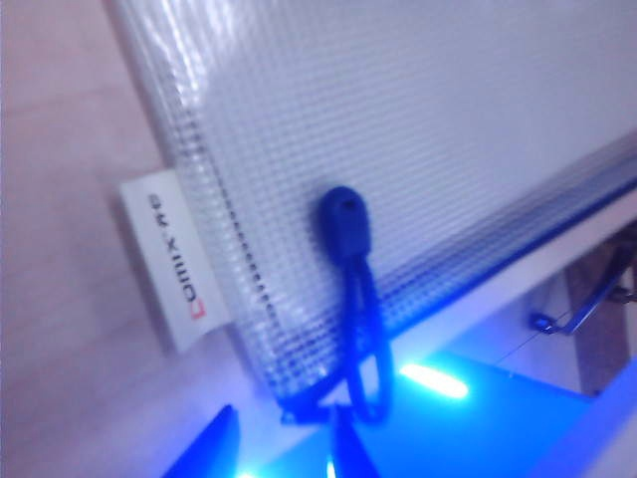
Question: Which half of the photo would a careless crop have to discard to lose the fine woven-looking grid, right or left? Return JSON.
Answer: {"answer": "right"}

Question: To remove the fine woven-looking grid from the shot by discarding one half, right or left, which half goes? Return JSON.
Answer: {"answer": "right"}

